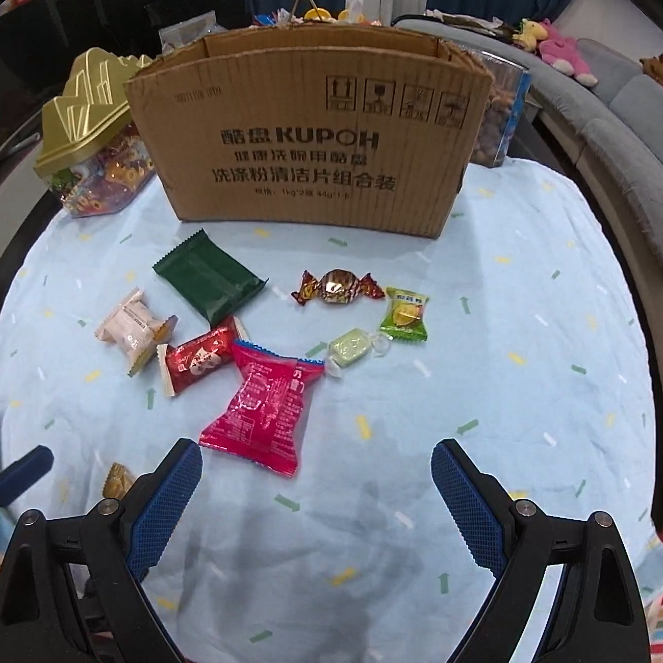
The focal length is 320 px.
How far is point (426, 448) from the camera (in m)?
0.176
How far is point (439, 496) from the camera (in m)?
0.164
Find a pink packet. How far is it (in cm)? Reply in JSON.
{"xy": [256, 427], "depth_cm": 16.2}
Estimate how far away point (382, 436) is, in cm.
18.1
